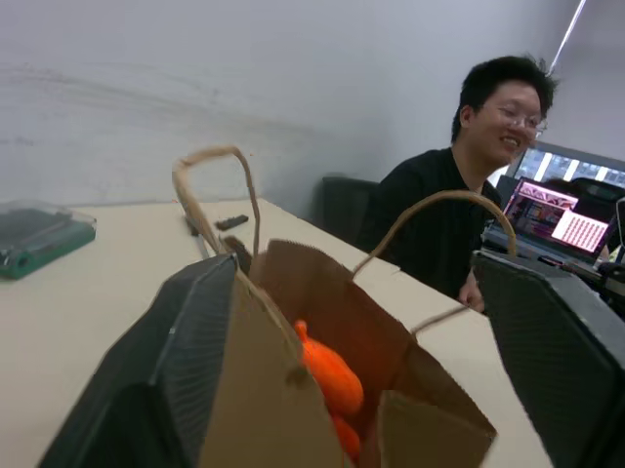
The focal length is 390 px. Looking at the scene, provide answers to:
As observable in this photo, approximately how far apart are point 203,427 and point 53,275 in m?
0.488

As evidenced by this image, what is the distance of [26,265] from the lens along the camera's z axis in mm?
450

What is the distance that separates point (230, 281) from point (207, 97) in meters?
0.835

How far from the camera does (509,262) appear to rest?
87 mm

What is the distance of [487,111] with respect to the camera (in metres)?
0.895

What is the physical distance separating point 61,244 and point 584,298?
0.590 m

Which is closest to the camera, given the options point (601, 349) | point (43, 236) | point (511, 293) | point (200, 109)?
point (601, 349)

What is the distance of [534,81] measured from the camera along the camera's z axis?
34.73 inches

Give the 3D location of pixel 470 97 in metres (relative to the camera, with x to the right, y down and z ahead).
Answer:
(0.382, -0.334, 0.919)

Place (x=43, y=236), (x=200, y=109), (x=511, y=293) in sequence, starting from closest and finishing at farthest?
1. (x=511, y=293)
2. (x=43, y=236)
3. (x=200, y=109)

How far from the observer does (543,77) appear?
0.882m

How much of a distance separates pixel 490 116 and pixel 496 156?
0.309ft

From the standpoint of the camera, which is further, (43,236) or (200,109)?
(200,109)

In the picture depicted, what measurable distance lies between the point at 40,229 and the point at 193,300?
1.823 ft

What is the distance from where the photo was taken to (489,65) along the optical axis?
0.901 metres

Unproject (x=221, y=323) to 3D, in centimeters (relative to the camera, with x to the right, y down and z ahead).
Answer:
(-2.0, 1.9, 8.5)

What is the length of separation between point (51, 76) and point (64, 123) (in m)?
0.075

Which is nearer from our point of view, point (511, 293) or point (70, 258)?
point (511, 293)

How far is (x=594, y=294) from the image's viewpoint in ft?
0.230

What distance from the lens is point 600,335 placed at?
0.202 ft

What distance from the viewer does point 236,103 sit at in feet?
2.984

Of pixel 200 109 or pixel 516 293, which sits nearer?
pixel 516 293

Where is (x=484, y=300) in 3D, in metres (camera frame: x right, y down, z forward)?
(0.043, 0.016, 0.095)
